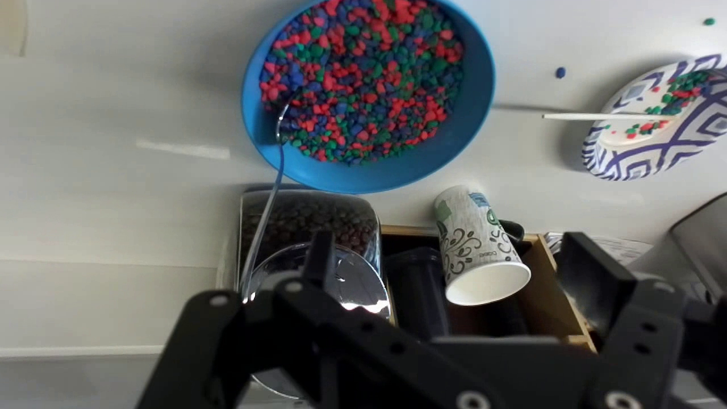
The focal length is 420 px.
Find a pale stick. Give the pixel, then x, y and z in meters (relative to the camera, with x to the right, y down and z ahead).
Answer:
[596,116], at (0.192, -0.074, 0.349)

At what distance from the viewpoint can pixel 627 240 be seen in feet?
2.067

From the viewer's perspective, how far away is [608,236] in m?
0.613

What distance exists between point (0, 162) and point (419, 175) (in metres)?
0.365

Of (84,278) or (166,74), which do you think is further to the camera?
(84,278)

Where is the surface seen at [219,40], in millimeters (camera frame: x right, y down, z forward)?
(-107, -121, 305)

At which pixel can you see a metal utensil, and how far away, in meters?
(264,221), 0.354 meters

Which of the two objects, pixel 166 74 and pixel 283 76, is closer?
pixel 283 76

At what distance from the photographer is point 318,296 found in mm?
111

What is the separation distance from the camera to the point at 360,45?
0.923 ft

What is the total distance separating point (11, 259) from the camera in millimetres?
476

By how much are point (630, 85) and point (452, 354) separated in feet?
1.233

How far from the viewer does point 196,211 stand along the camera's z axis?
45.0 centimetres

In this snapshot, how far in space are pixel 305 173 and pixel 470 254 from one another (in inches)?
7.33

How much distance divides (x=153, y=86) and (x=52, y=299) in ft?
0.995

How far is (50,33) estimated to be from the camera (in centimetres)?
28.6

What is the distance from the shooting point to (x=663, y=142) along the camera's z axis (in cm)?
43.4

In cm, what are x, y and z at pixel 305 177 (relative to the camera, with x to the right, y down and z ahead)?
(-4.9, -2.2, 33.6)
